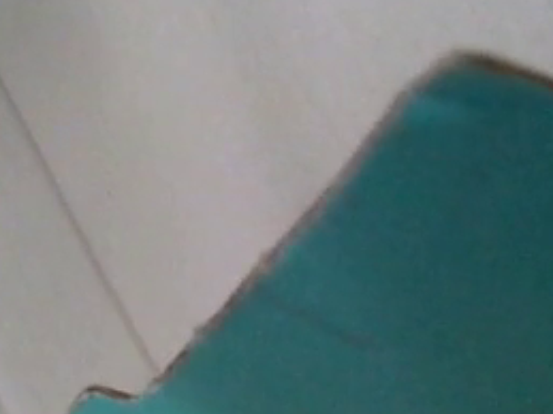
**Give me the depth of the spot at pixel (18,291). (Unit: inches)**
6.4 in.

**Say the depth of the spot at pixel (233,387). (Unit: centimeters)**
6.9 cm.

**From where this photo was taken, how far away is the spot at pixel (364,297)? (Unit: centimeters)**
5.8 cm.

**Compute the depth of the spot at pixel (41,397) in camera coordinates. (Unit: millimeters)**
155 mm.

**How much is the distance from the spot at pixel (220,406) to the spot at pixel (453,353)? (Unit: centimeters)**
2.3 cm.

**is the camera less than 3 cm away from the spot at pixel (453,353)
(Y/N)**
N.

